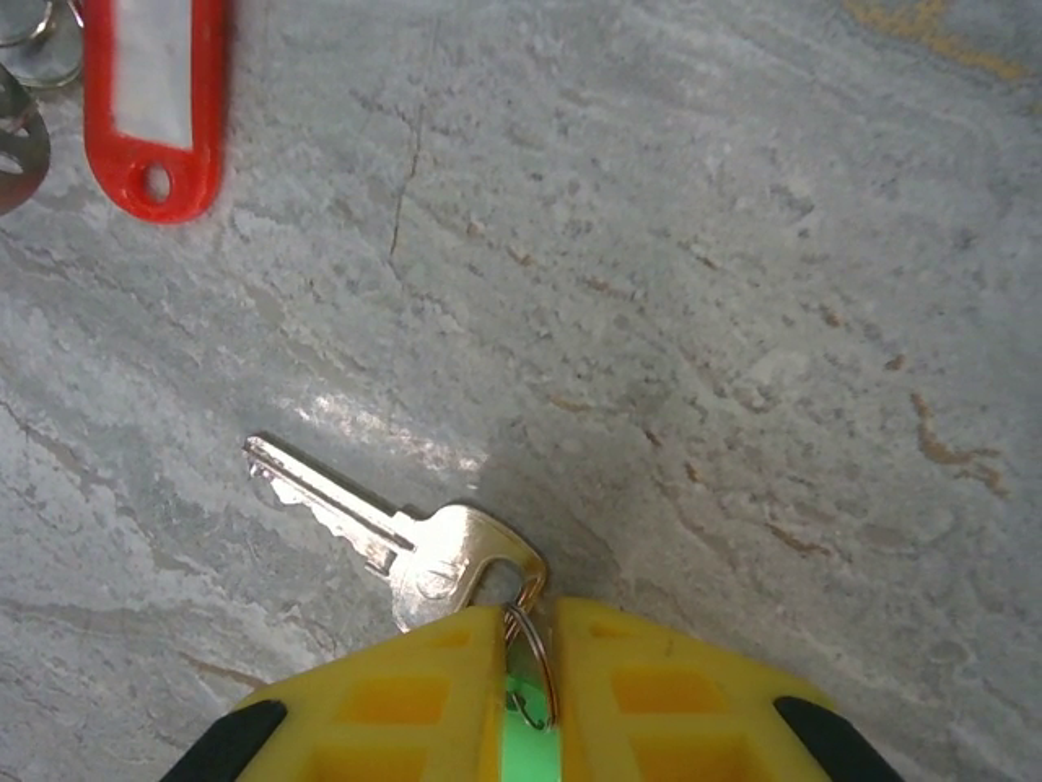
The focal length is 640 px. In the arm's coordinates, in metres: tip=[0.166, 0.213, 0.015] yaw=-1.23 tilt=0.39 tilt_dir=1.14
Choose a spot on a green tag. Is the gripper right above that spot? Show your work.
Green tag: at (525, 733)
Spot straight below the gripper: (533, 627)
Gap right in the picture ≈ -0.003 m
Gap up in the picture ≈ -0.019 m
Picture right, in the arm's axes = (cos(yaw), sin(yaw)) = (cos(-1.23), sin(-1.23)) = (0.334, -0.942)
Picture up, in the arm's axes = (-sin(yaw), cos(yaw)) = (0.942, 0.334)
Move = gap right × picture right + gap up × picture up = -0.003 × (0.334, -0.942) + (-0.019) × (0.942, 0.334) = (-0.019, -0.004) m
New position = tip + move = (0.166, 0.213) + (-0.019, -0.004) = (0.147, 0.209) m
Distance to move = √((-0.019)² + (-0.004)²) = 0.019 m
Lined up (within 0.02 m)? 0.019 < 0.02, so yes
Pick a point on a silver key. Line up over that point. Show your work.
Silver key: at (399, 538)
Spot straight below the gripper: (533, 627)
Gap right in the picture ≈ -0.022 m
Gap up in the picture ≈ 0.012 m
Picture right, in the arm's axes = (cos(yaw), sin(yaw)) = (cos(-1.23), sin(-1.23)) = (0.334, -0.942)
Picture up, in the arm's axes = (-sin(yaw), cos(yaw)) = (0.942, 0.334)
Move = gap right × picture right + gap up × picture up = -0.022 × (0.334, -0.942) + 0.012 × (0.942, 0.334) = (0.004, 0.025) m
New position = tip + move = (0.166, 0.213) + (0.004, 0.025) = (0.170, 0.238) m
Distance to move = √(0.004² + 0.025²) = 0.025 m
Lined up before the move (within 0.02 m)? 0.025 ≥ 0.02, so no
